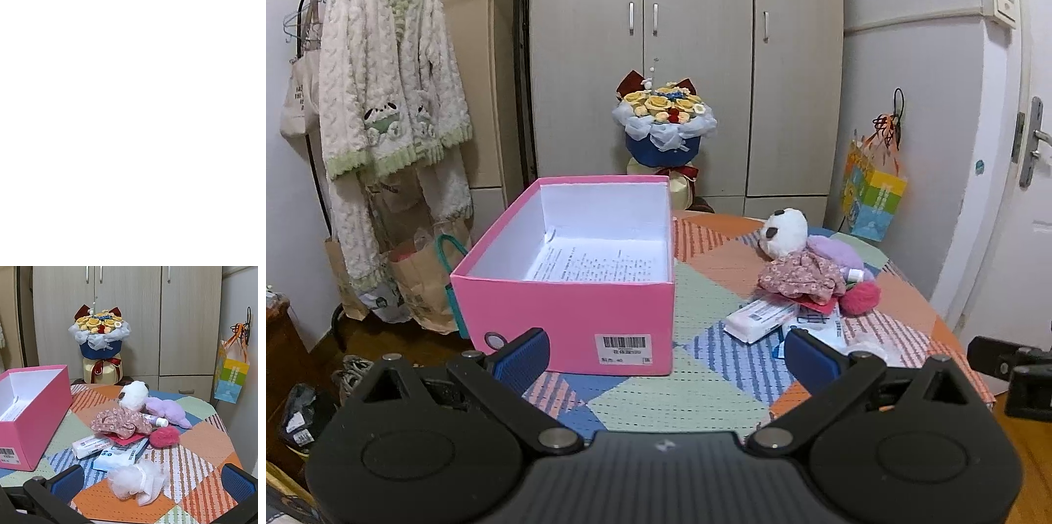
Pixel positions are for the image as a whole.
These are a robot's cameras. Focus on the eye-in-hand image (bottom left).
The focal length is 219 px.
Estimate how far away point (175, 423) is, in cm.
51.0
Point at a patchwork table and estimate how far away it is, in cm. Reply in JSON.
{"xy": [207, 442], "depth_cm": 46.4}
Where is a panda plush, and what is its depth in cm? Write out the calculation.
Pixel: (135, 394)
Endpoints: (120, 392), (146, 398)
Apparent span = √((146 - 120)² + (398 - 392)²) = 27 px
Physical span ≈ 6.5 cm
Distance = focal length × physical span / apparent span = 219 × 6.5 / 27 = 52.7 cm
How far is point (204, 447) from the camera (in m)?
0.447
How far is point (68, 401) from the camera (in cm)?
55.9
